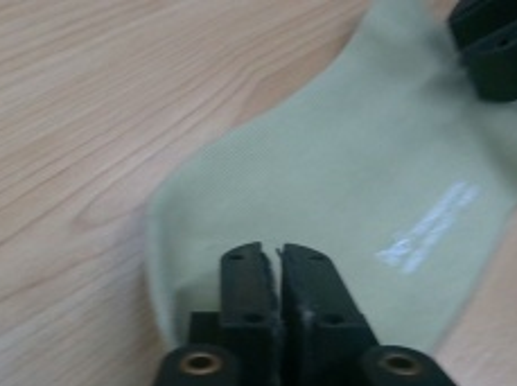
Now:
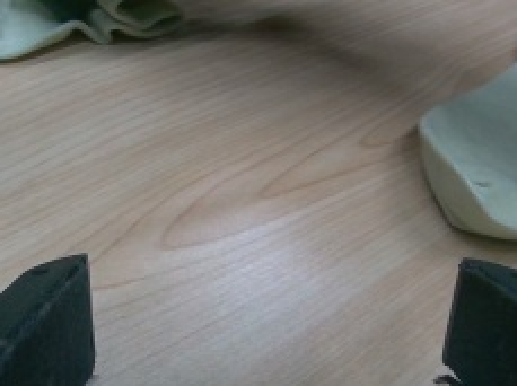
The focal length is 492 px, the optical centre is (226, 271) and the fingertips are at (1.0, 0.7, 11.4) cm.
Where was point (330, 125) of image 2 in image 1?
[37, 188]
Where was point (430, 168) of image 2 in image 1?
[155, 261]
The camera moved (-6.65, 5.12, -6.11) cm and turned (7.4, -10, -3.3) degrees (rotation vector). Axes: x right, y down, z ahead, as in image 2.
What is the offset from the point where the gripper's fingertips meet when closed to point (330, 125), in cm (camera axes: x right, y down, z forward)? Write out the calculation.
In image 1: (37, 188)
Lens distortion: small
With the camera's turn undone = (37, 188) rotated by (-7.4, 10, 3.3) degrees = (135, 247)
Disparity in x = 135 - 330 = -195 px
Pixels from centre = 135 - 226 = -91 px
Depth = (focal length × move right - pixels from centre × move ahead) / disparity = (492 × (-6.65) - (-91) × (-6.11)) / (-195) = (-3271.8 - 556.01) / (-195) = -3827.81 / (-195) = 19.6 cm
Right of the camera = (x - centre x) × depth / focal length = (330 - 226) × 19.6 / 492 = 4.1 cm
Down from the camera = (y - centre y) × depth / focal length = (125 - 271) × 19.6 / 492 = -5.8 cm
Offset = (right, down, depth) - fingertips = (4.1, -5.8, 19.6) - (1.0, 0.7, 11.4) = (3.1, -6.5, 8.2) cm
Between the fingers? no
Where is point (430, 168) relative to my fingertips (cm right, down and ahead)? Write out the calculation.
In image 1: (155, 261)
Lens distortion: small
With the camera's turn undone = (155, 261) rotated by (-7.4, 10, 3.3) degrees = (240, 323)
Disparity in x = 240 - 430 = -190 px
Pixels from centre = 240 - 226 = 14 px
Depth = (focal length × move right - pixels from centre × move ahead) / disparity = (492 × (-6.65) - 14 × (-6.11)) / (-190) = (-3271.8 - (-85.54)) / (-190) = -3186.26 / (-190) = 16.8 cm
Right of the camera = (x - centre x) × depth / focal length = (430 - 226) × 16.8 / 492 = 7.0 cm
Down from the camera = (y - centre y) × depth / focal length = (168 - 271) × 16.8 / 492 = -3.5 cm
Offset = (right, down, depth) - fingertips = (7.0, -3.5, 16.8) - (1.0, 0.7, 11.4) = (6.0, -4.2, 5.4) cm
Between the fingers? no
